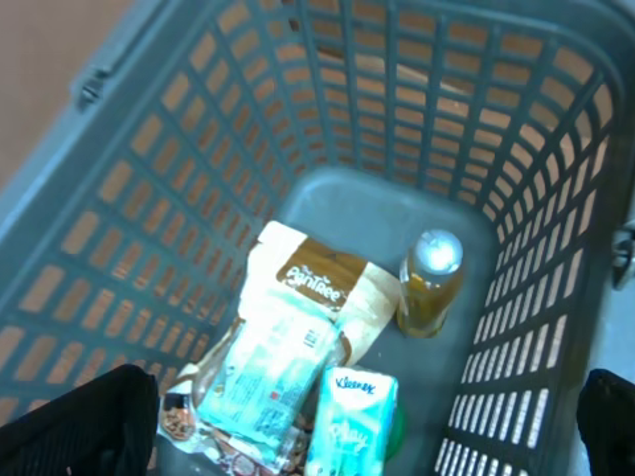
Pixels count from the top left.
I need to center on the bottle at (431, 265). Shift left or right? That's right.
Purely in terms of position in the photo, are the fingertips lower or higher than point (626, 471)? In the photo, the fingertips appear higher than point (626, 471).
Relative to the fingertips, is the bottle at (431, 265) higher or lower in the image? In the image, the bottle at (431, 265) appears higher than the fingertips.
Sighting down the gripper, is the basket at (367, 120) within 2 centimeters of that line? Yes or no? yes
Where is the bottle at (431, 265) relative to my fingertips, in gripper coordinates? You'd move 46 millimeters right, 60 millimeters down and 163 millimeters forward.
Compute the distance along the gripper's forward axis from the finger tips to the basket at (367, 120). Roughly 335 millimeters.
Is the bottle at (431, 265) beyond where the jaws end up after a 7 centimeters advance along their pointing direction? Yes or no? yes
